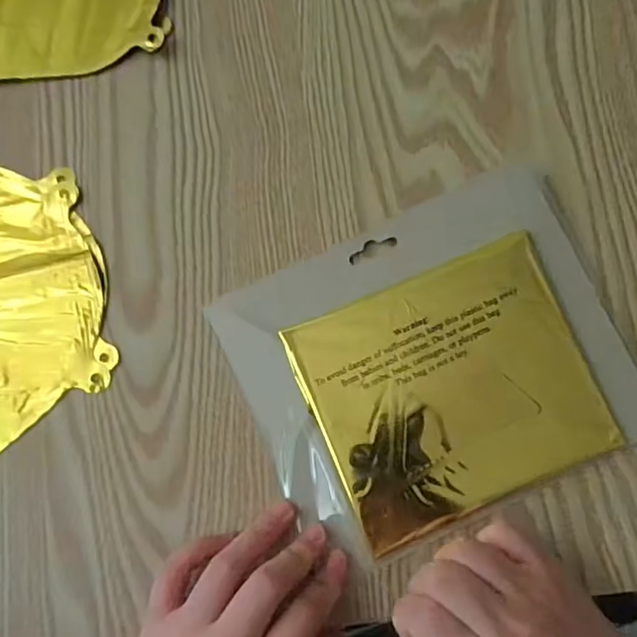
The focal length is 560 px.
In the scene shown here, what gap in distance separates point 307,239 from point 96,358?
0.430ft

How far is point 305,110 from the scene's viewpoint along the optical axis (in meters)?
0.337

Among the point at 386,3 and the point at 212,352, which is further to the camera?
the point at 386,3

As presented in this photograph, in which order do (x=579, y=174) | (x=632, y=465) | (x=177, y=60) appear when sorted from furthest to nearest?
1. (x=177, y=60)
2. (x=579, y=174)
3. (x=632, y=465)

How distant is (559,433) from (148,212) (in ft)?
0.832

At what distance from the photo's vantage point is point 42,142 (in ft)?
1.130

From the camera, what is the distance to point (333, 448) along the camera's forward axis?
284mm

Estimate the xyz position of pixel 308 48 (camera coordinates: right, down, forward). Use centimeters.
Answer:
(-0.5, -15.9, 34.8)

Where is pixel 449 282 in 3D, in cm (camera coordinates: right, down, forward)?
(7.0, -1.8, 29.6)

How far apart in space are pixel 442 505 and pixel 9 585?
0.223 m

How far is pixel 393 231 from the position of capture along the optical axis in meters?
0.314

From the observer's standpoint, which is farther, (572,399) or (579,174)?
(579,174)

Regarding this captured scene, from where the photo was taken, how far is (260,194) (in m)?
0.327

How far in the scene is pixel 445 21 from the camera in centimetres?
34.8

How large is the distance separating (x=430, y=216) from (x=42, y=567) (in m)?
0.276

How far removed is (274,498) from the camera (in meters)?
0.284

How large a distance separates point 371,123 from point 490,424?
0.184m

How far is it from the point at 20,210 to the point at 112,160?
0.058 m

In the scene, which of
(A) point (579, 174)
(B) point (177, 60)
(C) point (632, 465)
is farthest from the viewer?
(B) point (177, 60)

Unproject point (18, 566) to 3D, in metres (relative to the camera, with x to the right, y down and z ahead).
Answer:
(-0.153, 0.128, 0.284)

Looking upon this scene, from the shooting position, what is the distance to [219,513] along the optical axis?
28.4 cm

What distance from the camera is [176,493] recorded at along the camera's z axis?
0.287 metres

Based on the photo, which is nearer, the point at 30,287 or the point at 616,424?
the point at 616,424
